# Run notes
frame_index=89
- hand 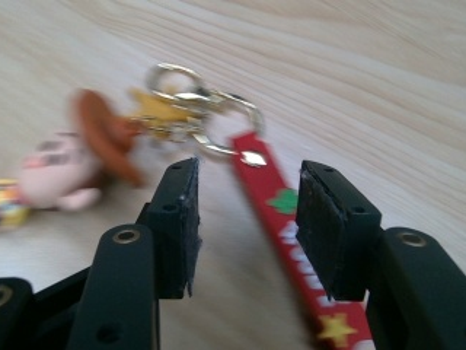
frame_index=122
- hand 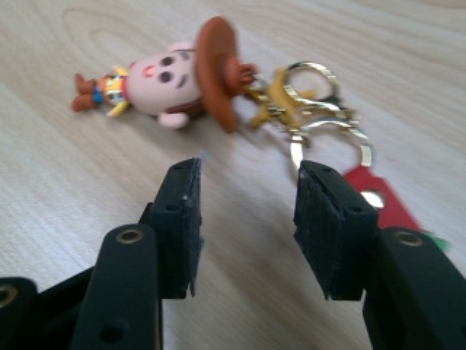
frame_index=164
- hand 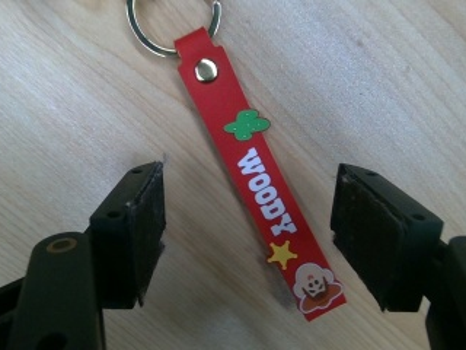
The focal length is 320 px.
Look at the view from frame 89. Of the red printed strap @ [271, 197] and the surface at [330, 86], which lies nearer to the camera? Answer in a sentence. It looks like the red printed strap @ [271, 197] is nearer.
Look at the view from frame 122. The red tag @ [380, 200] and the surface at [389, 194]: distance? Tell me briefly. roughly 0.004m
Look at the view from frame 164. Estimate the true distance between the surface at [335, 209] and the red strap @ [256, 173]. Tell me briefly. Just about 0.030m.
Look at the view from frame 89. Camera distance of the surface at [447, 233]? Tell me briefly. About 0.136m from the camera.
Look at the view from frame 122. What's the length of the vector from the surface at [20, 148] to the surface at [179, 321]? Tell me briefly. Straight line: 0.098m.
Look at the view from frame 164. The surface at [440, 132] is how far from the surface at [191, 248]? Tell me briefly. Roughly 0.106m.
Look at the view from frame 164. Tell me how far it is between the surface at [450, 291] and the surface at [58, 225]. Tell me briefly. Looks like 0.122m.
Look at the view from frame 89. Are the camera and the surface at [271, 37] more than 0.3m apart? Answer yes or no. no
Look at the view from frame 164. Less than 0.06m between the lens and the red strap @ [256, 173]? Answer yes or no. no
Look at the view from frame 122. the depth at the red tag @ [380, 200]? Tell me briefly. Roughly 0.118m from the viewpoint.
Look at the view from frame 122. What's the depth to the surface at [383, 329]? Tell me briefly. Approximately 0.064m.
